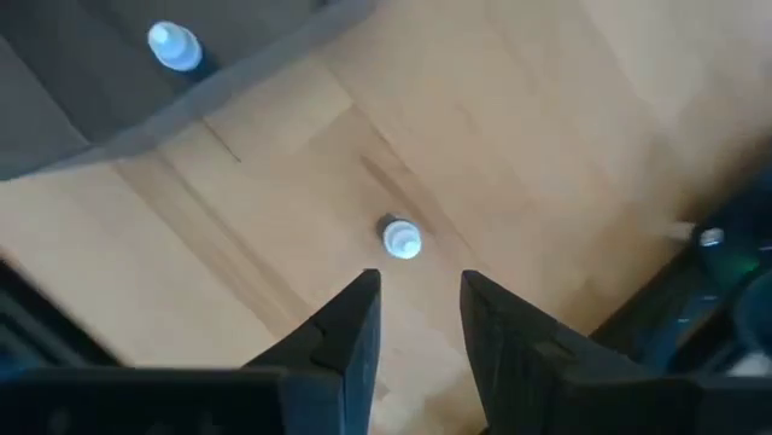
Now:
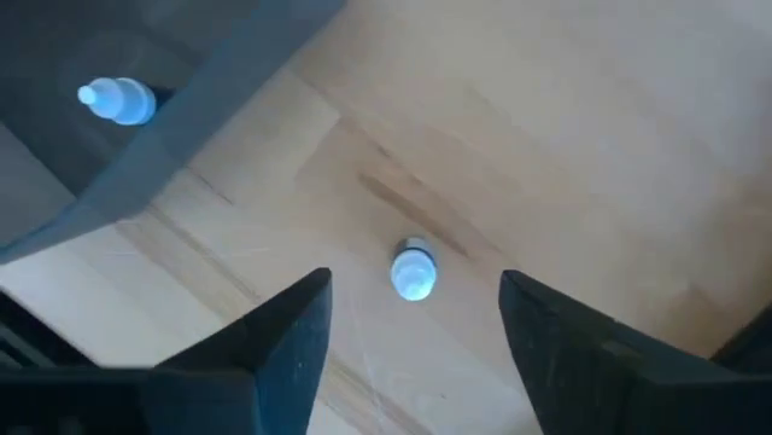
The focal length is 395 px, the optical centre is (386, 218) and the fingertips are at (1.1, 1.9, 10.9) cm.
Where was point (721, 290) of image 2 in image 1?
[604, 281]
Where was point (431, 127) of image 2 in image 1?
[424, 126]
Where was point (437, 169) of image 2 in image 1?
[423, 161]
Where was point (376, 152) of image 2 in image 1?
[378, 140]
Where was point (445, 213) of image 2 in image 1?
[424, 198]
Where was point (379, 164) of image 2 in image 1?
[378, 150]
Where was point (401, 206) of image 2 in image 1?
[390, 188]
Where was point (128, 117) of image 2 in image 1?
[177, 63]
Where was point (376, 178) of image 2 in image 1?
[374, 161]
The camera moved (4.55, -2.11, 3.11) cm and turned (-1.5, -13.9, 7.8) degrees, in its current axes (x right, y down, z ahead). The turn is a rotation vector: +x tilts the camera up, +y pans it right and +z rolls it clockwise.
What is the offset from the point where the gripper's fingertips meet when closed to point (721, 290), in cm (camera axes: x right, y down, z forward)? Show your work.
Same point in image 1: (604, 281)
Lens distortion: small
Without the rotation = (604, 281) rotated by (1.5, 13.9, -7.8) degrees = (758, 238)
Disparity in y = 238 - 290 = -52 px
Pixels from centre = 238 - 218 = 20 px
Depth = (focal length · move down - pixels from centre · move ahead) / disparity = (395 · (-2.11) - 20 · 3.11) / (-52) = (-833.45 - 62.2) / (-52) = -895.65 / (-52) = 17.2 cm
Right of the camera ≈ 14.8 cm
Down from the camera ≈ 3.2 cm
From the fingertips = (right, down, depth) - fingertips = (14.8, 3.2, 17.2) - (1.1, 1.9, 10.9) = (13.7, 1.3, 6.3) cm
Would the fingertips close on that exact spot? no
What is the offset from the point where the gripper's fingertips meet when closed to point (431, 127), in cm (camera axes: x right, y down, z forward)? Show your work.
Same point in image 1: (424, 126)
Lens distortion: small
Without the rotation = (424, 126) rotated by (1.5, 13.9, -7.8) degrees = (511, 99)
Disparity in x = 511 - 431 = 80 px
Pixels from centre = 511 - 386 = 125 px
Depth = (focal length · move right - pixels from centre · move ahead) / disparity = (395 · 4.55 - 125 · 3.11) / 80 = (1797.25 - 388.75) / 80 = 1408.5 / 80 = 17.6 cm
Right of the camera = (x - centre x) · depth / focal length = (431 - 386) · 17.6 / 395 = 2.0 cm
Down from the camera = (y - centre y) · depth / focal length = (127 - 218) · 17.6 / 395 = -4.1 cm
From the fingertips = (right, down, depth) - fingertips = (2.0, -4.1, 17.6) - (1.1, 1.9, 10.9) = (0.9, -6.0, 6.7) cm
Would the fingertips close on that exact spot? no
